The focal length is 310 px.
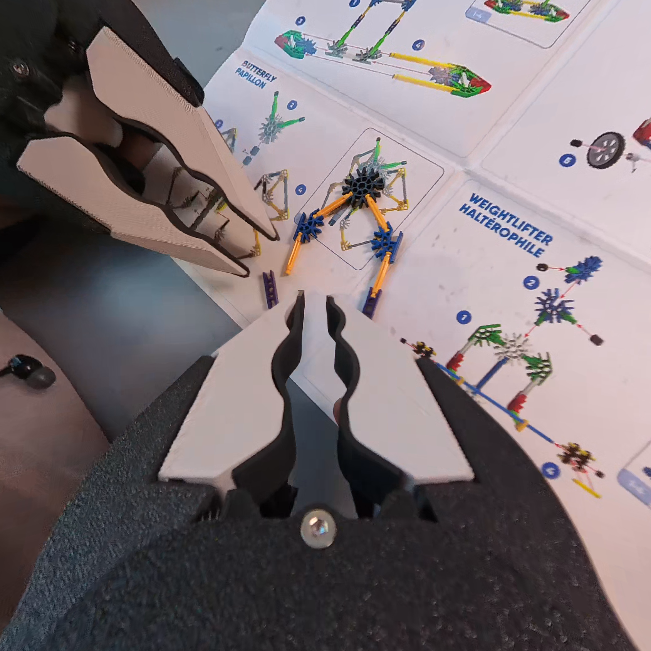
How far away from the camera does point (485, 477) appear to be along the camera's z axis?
0.064 meters

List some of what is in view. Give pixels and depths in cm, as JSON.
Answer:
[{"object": "loose connector", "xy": [269, 288], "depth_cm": 18.2}, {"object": "sheet", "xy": [468, 160], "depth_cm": 16.5}]

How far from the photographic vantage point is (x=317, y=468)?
158 millimetres

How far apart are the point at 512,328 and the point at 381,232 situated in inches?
3.12

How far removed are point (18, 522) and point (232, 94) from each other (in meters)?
0.271

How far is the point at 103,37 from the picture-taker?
122mm

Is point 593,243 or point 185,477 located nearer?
point 185,477

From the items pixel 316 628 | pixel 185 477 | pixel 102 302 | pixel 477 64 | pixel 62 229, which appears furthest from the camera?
pixel 62 229

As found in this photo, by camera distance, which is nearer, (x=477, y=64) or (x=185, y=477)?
(x=185, y=477)

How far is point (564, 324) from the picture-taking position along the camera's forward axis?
0.465ft

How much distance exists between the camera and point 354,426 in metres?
0.074

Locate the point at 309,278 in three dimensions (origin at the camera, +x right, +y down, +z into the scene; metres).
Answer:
(-0.009, -0.027, 0.178)

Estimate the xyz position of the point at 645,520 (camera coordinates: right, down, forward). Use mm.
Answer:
(125, 76, 123)

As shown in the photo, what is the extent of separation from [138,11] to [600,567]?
0.285m

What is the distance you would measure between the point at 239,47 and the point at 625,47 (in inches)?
8.88

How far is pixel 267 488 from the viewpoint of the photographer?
0.235 feet

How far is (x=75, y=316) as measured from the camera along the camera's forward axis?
22.0cm

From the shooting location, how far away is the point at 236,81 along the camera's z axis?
21.7 cm
